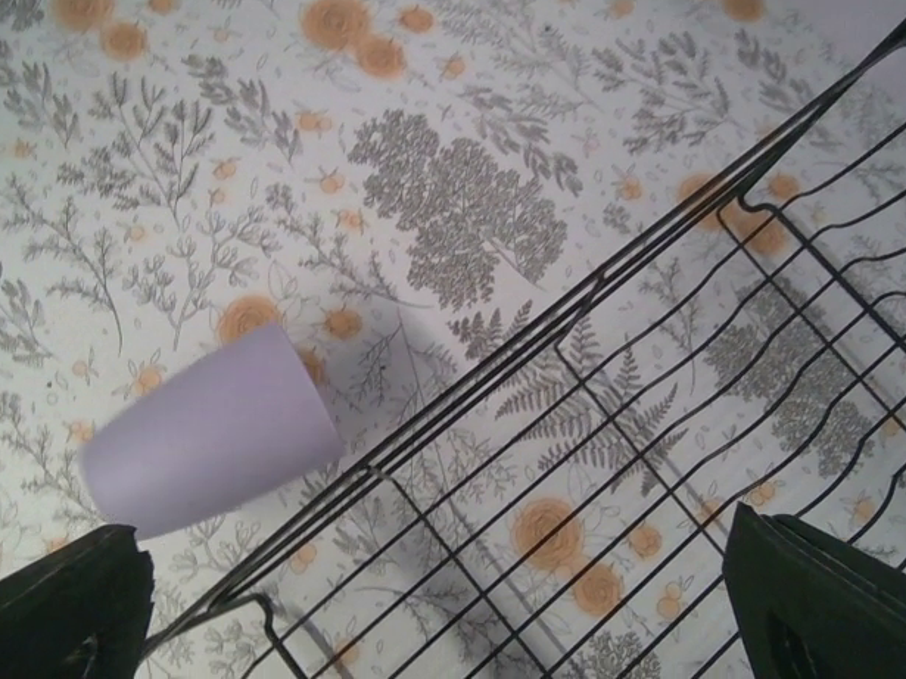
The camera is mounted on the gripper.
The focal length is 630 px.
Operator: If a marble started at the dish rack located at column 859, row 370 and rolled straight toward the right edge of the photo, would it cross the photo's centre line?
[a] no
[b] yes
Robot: a
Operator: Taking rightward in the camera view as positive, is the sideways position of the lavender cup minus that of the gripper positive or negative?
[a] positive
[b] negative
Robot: b
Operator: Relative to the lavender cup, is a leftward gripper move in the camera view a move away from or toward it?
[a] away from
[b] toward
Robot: b
